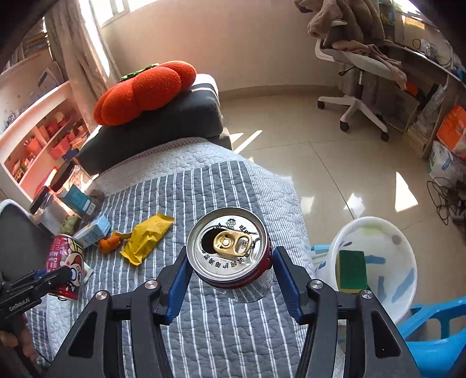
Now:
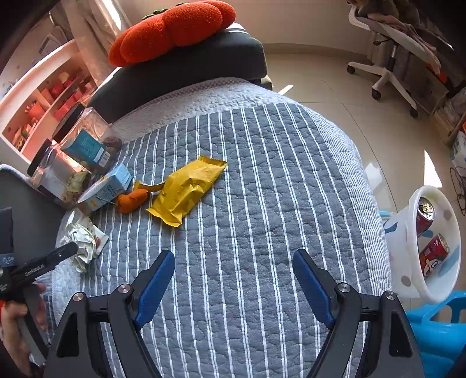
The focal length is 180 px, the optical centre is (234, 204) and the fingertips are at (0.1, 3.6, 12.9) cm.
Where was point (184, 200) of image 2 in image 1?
[143, 246]
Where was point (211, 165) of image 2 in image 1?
[163, 220]
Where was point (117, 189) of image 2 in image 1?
[99, 234]
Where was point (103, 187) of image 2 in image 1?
[89, 232]
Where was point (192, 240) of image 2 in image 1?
[148, 275]
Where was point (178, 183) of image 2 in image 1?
[140, 233]
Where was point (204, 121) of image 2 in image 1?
[162, 182]
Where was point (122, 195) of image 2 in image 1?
[102, 240]
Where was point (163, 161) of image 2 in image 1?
[132, 214]
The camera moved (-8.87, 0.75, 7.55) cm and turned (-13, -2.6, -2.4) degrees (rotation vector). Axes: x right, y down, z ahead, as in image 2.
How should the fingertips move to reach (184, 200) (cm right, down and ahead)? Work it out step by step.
Match in image 1: (143, 246)
Lens distortion: too large to triangulate
Depth ≈ 23.9 cm
Right of the camera ≈ -6.8 cm
Down from the camera ≈ -0.5 cm
From the fingertips = (right, down, depth) - fingertips = (-6.8, -0.5, 23.9) - (0.1, 3.6, 12.9) = (-6.9, -4.1, 11.0) cm
Between the fingers? no
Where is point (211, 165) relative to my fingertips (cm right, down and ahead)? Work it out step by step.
Match in image 1: (163, 220)
Lens distortion: too large to triangulate
Depth ≈ 25.9 cm
Right of the camera ≈ -3.4 cm
Down from the camera ≈ -5.8 cm
From the fingertips = (right, down, depth) - fingertips = (-3.4, -5.8, 25.9) - (0.1, 3.6, 12.9) = (-3.5, -9.4, 13.0) cm
Between the fingers? no
